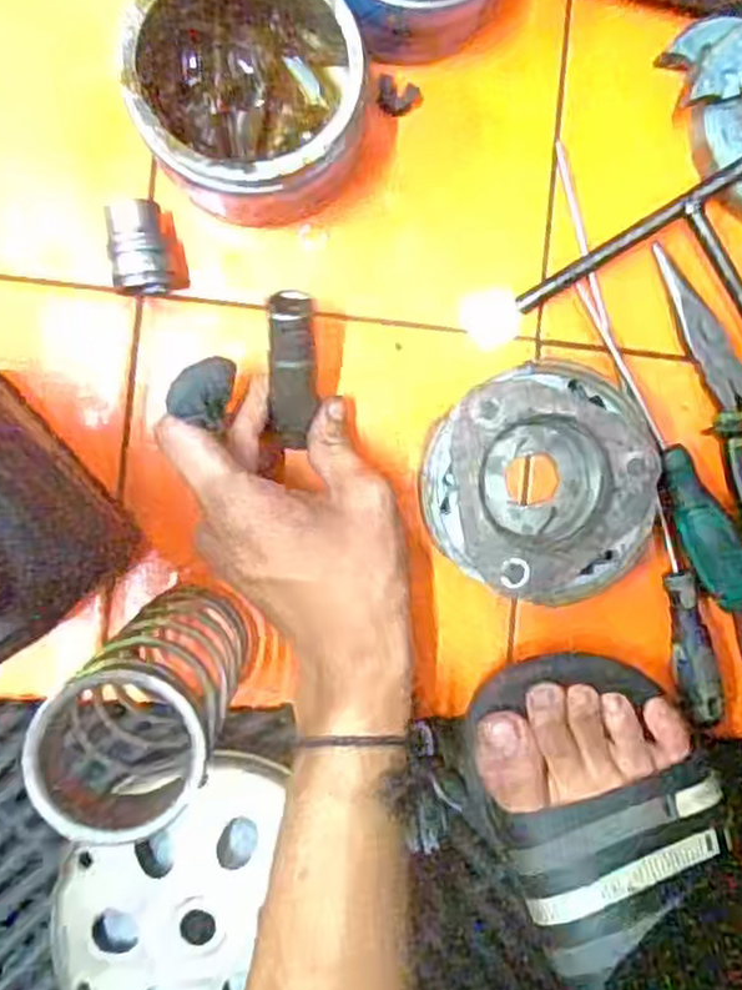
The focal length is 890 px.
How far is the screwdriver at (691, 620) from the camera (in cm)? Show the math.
Edges: (663, 507), (707, 730)
Real size across the line of sight ≈ 11.6 cm
Apparent size = √((707 - 663)² + (730 - 507)²) = 227 px
Depth = focal length · real size / apparent size = 890 · 11.6 / 227 = 45.5 cm
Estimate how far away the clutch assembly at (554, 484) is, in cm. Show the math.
Edges: (418, 484), (660, 484)
Real size across the line of sight ≈ 12.0 cm
Apparent size = 660 - 418 = 242 px
Depth = focal length · real size / apparent size = 890 · 12.0 / 242 = 44.1 cm
